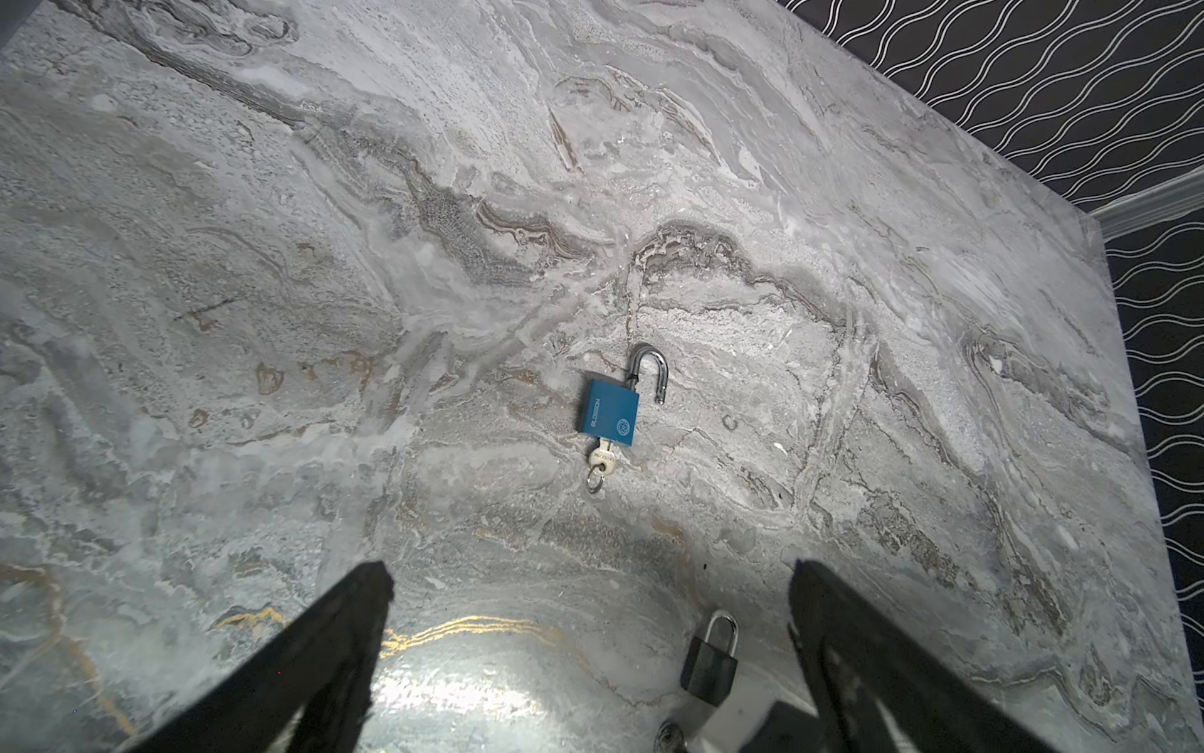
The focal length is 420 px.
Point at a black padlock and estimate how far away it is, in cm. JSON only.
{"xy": [708, 672], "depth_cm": 26.5}
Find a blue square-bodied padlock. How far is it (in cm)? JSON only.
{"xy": [612, 403], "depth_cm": 27.9}
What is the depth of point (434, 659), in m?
0.225
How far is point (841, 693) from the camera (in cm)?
8.1
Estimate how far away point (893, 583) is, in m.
0.347
